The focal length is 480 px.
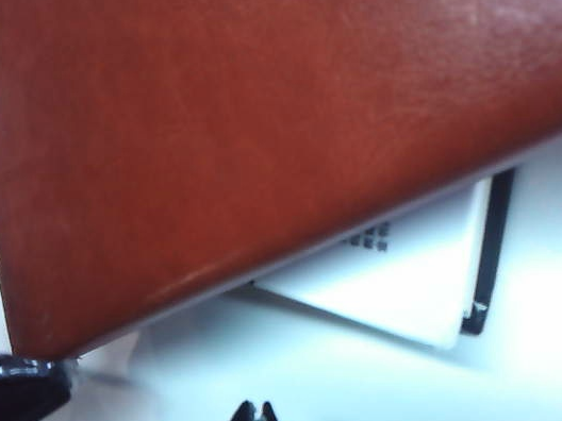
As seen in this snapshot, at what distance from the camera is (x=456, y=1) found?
69 millimetres

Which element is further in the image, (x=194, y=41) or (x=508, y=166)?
(x=194, y=41)

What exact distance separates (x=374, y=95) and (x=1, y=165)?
0.133m

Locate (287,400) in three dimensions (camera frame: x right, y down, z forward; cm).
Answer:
(0.2, 5.8, 14.7)

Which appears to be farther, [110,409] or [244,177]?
[110,409]

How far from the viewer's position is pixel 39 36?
5.53 inches

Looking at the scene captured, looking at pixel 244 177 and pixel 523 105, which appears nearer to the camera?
pixel 523 105

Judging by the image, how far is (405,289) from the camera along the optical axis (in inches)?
3.87

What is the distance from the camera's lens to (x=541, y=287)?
10.3cm

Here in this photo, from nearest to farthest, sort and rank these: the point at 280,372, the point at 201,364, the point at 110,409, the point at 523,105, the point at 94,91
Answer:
the point at 523,105 < the point at 94,91 < the point at 280,372 < the point at 201,364 < the point at 110,409

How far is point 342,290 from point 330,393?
46 millimetres

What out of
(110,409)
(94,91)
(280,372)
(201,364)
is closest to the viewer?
(94,91)

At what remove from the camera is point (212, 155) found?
3.95 inches

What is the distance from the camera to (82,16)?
0.414 ft

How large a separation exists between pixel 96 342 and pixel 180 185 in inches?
2.31

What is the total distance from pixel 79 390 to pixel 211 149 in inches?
6.83

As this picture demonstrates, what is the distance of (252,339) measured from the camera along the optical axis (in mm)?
156

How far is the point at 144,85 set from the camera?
11.3cm

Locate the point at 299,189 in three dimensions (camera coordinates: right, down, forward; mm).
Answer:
(3, -4, 88)

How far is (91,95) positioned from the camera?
0.413 ft

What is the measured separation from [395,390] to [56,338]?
97 millimetres

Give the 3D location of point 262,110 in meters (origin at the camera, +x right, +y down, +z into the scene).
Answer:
(-0.004, -0.019, 0.092)

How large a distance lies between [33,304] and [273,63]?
4.33 inches
